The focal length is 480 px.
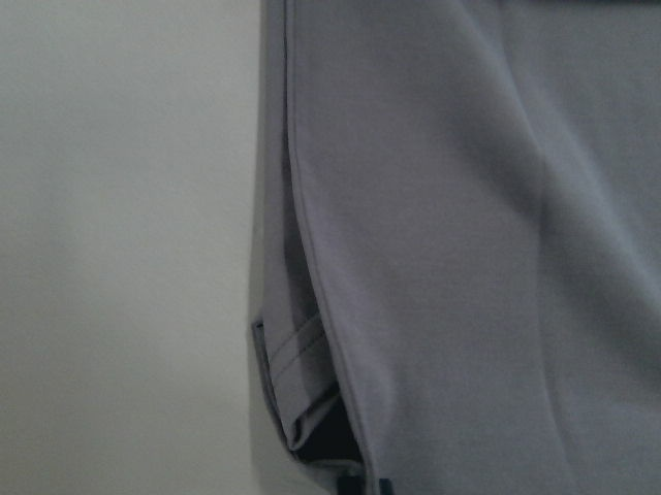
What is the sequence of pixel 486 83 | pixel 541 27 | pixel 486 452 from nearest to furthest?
pixel 486 452 < pixel 486 83 < pixel 541 27

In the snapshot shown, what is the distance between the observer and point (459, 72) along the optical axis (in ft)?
0.71

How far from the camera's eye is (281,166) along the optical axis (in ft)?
0.66

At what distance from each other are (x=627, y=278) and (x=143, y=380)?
20.2cm

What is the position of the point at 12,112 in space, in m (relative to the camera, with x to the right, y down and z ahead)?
(-0.133, -0.057, 0.199)

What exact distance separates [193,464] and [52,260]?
0.10 m

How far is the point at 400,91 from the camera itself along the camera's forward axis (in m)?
0.22

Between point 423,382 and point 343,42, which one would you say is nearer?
point 423,382

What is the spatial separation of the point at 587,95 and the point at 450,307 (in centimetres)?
12.9

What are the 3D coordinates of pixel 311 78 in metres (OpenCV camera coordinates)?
(-0.009, -0.077, 0.215)

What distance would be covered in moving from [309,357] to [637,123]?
194 mm

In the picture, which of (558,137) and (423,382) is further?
(558,137)

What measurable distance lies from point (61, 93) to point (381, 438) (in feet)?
0.63

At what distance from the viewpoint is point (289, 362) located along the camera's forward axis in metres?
0.18

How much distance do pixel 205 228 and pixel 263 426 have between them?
8.1 centimetres

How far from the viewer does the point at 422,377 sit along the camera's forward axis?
0.616ft

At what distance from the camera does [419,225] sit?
0.672 ft

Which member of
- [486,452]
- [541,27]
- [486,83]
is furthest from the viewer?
[541,27]

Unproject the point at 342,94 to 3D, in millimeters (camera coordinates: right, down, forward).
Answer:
(5, -70, 216)

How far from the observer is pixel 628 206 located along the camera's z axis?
8.73 inches

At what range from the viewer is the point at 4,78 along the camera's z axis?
202 mm

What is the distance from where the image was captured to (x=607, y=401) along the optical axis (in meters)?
0.20

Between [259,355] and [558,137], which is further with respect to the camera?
[558,137]
